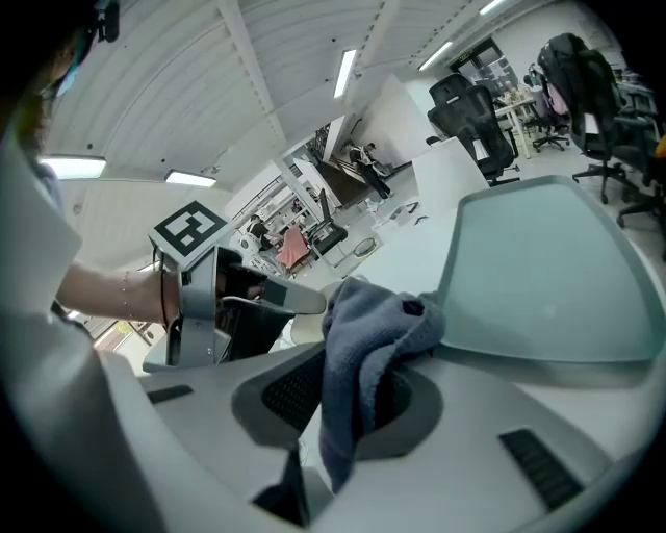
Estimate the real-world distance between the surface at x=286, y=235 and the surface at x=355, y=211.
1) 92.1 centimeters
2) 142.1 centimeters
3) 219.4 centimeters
3

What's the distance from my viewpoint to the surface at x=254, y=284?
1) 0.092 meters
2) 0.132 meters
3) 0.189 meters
2

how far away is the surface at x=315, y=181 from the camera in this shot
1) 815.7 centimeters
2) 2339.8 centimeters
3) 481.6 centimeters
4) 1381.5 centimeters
3

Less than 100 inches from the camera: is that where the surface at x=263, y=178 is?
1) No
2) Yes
1

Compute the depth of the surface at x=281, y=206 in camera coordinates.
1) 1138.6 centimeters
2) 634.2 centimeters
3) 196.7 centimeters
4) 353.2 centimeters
4

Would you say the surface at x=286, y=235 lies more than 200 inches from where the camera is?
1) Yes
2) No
2

